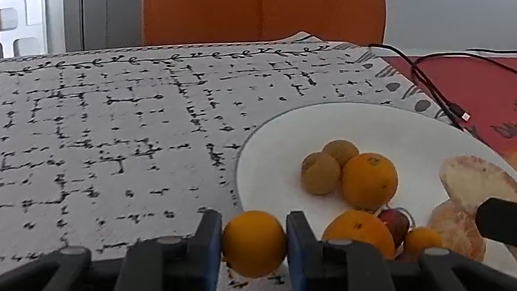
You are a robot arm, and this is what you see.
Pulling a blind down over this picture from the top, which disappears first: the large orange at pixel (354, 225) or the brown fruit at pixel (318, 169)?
the brown fruit
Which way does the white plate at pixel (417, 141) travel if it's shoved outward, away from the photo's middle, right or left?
right
